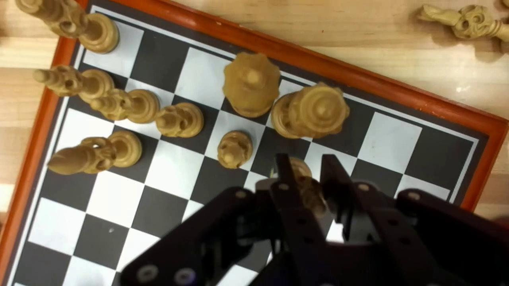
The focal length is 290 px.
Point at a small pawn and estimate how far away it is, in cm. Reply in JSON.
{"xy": [89, 84], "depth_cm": 21.8}
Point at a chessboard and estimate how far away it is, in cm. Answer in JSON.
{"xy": [416, 141], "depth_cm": 23.5}
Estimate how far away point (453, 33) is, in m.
0.249
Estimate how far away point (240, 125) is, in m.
0.239
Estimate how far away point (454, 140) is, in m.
0.234
